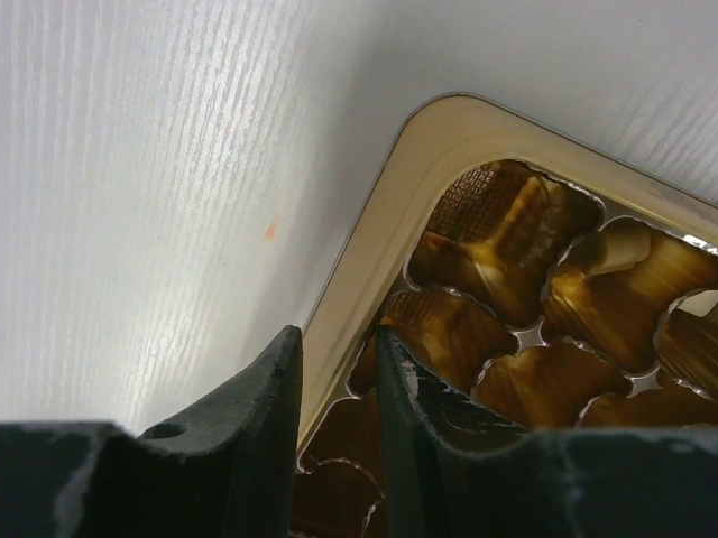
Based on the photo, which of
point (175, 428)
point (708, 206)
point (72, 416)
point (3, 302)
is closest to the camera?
point (175, 428)

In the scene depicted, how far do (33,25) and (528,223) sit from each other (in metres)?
0.16

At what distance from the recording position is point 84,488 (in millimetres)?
31

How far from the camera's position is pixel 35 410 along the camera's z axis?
22.5cm

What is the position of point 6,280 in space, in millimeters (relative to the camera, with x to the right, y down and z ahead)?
(-140, 5, 186)

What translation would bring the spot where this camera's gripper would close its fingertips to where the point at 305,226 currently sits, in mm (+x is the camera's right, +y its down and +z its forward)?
(-13, -35, 30)

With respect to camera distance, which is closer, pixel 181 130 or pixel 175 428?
pixel 175 428

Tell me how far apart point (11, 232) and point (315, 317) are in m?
0.12

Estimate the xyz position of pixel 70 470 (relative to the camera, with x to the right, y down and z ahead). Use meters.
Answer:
(-0.019, 0.013, 0.031)

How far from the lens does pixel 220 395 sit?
9.0 cm

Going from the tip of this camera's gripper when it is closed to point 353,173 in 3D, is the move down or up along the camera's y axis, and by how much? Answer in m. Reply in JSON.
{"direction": "up", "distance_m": 0.052}

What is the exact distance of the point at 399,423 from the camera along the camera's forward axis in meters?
0.08

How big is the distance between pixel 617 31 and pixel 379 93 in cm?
7.4

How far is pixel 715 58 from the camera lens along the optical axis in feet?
0.50

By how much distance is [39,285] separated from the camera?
188 mm

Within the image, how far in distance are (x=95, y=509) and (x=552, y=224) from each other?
0.14m

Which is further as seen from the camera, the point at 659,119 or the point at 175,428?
the point at 659,119

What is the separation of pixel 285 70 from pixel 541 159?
0.266 ft

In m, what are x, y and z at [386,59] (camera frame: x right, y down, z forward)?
(0.008, -0.065, 0.150)

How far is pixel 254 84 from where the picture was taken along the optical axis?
0.498 ft

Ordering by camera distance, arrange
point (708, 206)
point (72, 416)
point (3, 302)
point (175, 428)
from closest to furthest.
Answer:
point (175, 428) < point (708, 206) < point (3, 302) < point (72, 416)

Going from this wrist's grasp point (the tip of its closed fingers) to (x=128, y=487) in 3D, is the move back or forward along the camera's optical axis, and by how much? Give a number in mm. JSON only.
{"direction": "back", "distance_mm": 114}

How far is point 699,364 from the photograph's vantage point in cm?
15.3

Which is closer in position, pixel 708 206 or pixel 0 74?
pixel 0 74

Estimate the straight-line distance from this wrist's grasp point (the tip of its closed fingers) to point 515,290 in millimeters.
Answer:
58

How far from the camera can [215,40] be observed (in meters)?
0.14

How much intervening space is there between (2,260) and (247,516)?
17.7cm
